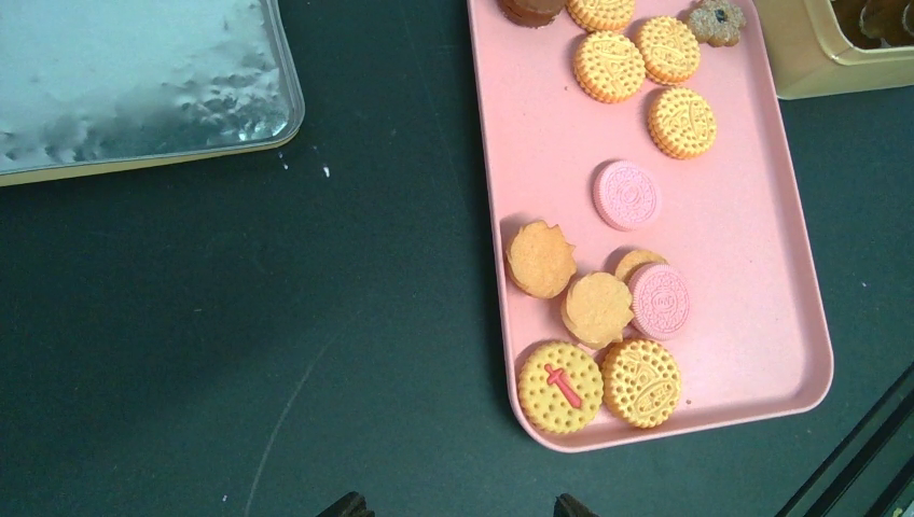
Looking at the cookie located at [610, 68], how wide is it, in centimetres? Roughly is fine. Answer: 5 centimetres
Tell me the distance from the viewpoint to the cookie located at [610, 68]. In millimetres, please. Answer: 291 millimetres
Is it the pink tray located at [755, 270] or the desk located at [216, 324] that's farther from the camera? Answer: the pink tray
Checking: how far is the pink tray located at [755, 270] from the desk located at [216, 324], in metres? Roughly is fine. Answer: 0.32 metres
